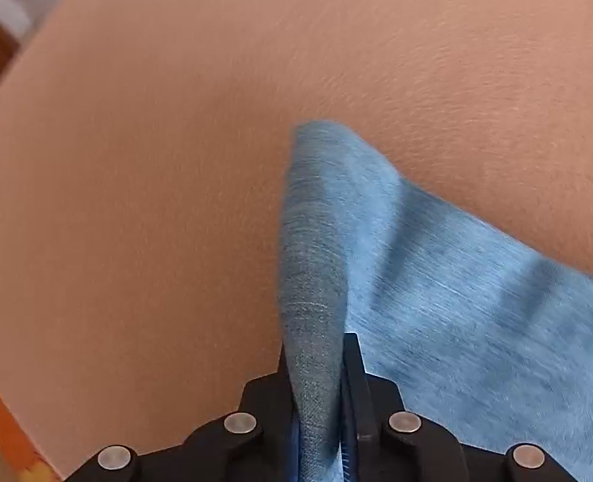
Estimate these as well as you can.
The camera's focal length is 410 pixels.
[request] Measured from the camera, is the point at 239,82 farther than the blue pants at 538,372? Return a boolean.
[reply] True
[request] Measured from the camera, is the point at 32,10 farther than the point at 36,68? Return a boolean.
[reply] True
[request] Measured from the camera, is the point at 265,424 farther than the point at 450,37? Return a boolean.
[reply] False
